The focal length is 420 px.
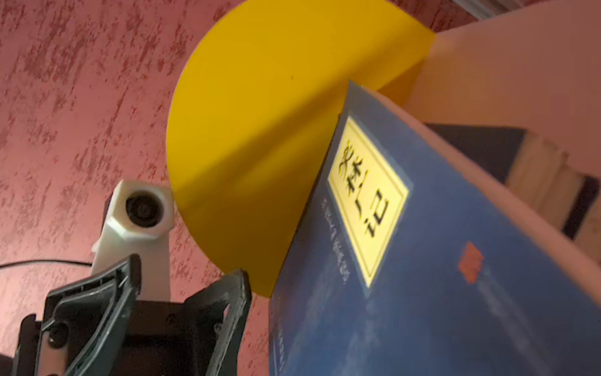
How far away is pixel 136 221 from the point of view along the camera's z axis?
26.6cm

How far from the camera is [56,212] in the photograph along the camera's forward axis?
566 millimetres

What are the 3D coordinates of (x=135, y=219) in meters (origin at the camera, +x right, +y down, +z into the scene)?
(-0.098, 0.019, 0.267)

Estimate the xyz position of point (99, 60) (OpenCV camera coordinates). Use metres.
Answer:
(-0.239, -0.141, 0.551)

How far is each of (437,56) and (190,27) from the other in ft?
1.267

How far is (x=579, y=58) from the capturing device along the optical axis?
0.480 feet

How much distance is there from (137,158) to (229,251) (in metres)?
0.337

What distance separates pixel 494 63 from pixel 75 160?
1.699 feet

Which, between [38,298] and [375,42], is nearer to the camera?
[375,42]

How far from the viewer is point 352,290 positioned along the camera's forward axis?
149 mm

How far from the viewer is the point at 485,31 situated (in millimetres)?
220

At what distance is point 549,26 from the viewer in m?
0.170

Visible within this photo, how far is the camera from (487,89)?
195 millimetres

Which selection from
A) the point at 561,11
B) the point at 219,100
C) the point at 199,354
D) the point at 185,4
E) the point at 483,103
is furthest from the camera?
the point at 185,4

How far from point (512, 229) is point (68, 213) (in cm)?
59.7

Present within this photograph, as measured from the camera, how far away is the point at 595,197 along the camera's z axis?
10.2 cm

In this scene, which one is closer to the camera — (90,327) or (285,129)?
(90,327)

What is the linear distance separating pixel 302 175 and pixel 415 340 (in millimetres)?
201

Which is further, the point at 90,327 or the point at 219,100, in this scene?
the point at 219,100

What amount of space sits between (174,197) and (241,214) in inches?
1.67

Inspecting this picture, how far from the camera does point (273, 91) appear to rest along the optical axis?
0.273 metres

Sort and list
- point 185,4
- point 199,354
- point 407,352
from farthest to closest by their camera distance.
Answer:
point 185,4, point 199,354, point 407,352

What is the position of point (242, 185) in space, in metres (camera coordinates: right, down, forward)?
(-0.036, 0.000, 0.280)
